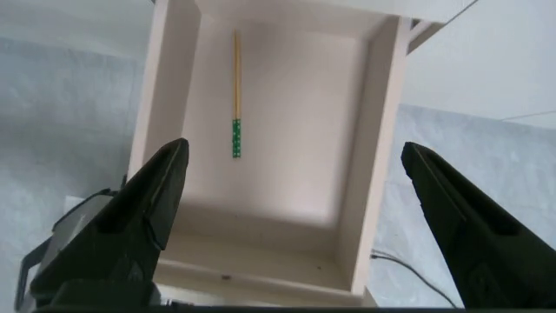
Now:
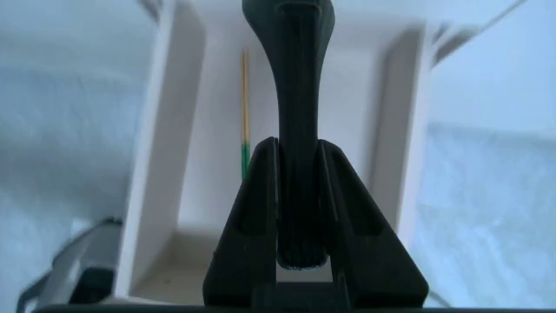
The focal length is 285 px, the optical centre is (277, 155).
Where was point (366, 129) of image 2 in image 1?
[349, 110]
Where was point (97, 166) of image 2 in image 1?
[92, 140]
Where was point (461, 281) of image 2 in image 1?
[435, 254]
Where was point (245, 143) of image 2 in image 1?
[236, 119]
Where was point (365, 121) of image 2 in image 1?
[348, 102]
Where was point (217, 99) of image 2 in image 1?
[210, 77]
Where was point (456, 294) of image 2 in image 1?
[430, 266]
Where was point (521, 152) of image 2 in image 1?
[498, 137]
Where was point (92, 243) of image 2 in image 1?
[90, 212]
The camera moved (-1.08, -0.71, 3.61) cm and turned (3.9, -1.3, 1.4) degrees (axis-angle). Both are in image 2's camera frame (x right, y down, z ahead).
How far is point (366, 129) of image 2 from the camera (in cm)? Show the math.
In image 1: (349, 110)
Lens distortion: small
Corrected for the turn = (349, 110) rotated by (-3.9, 1.3, -1.4) degrees = (354, 128)
Disparity in x = 354 - 366 = -12 px
Pixels from centre = 354 - 277 = 77 px
Depth = (focal length * move right - pixels from centre * move ahead) / disparity = (285 * (-1.08) - 77 * 3.61) / (-12) = (-307.8 - 277.97) / (-12) = -585.77 / (-12) = 48.8 cm
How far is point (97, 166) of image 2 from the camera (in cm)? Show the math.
In image 1: (92, 140)
Lens distortion: small
Corrected for the turn = (92, 140) rotated by (-3.9, 1.3, -1.4) degrees = (101, 164)
Disparity in x = 101 - 97 = 4 px, too small to triangulate
Estimated depth ≈ 90.5 cm
